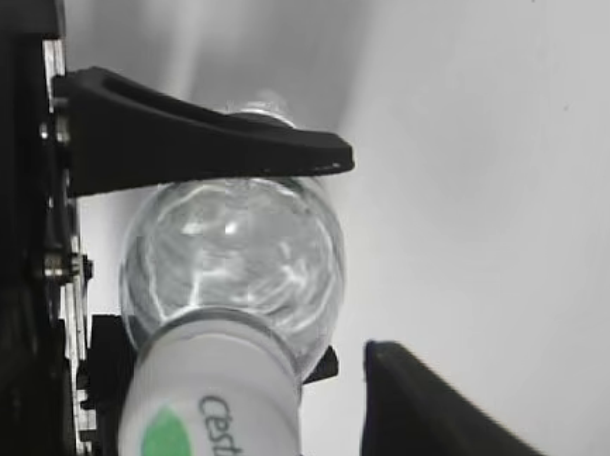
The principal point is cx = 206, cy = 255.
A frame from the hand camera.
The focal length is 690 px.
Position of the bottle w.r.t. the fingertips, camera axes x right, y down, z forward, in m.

0.007, -0.024, 0.035

